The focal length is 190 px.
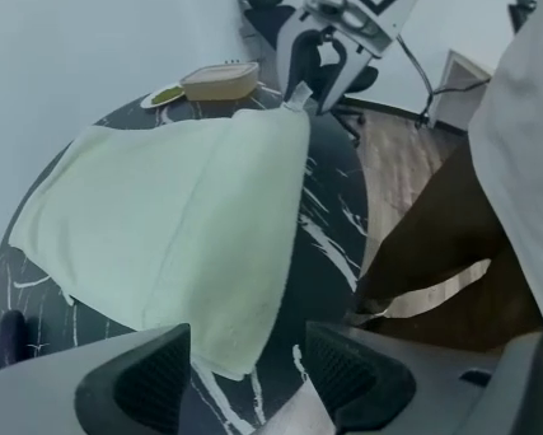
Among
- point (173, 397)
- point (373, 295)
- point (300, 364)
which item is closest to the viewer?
point (173, 397)

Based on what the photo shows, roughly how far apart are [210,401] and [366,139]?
65.20 inches

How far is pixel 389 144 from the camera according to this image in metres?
1.346

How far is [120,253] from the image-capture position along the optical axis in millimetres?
161

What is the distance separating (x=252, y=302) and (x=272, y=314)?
0.018 m

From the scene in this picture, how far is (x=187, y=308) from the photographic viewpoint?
0.130 meters

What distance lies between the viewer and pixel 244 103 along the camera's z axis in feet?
1.093

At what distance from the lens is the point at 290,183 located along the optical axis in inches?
7.65

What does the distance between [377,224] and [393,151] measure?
697 millimetres

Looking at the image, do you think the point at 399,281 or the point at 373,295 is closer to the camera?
the point at 399,281

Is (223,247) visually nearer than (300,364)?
No

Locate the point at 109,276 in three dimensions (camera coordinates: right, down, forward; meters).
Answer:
(-0.162, 0.058, 0.147)

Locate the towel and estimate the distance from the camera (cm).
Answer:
(167, 229), 17.5 cm

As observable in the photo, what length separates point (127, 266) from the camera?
15.3 centimetres

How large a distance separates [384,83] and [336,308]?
2027 millimetres

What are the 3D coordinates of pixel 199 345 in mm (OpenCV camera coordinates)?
(-52, 96, 118)

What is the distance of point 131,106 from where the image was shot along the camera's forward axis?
43.8 centimetres

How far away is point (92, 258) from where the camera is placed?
0.517 ft
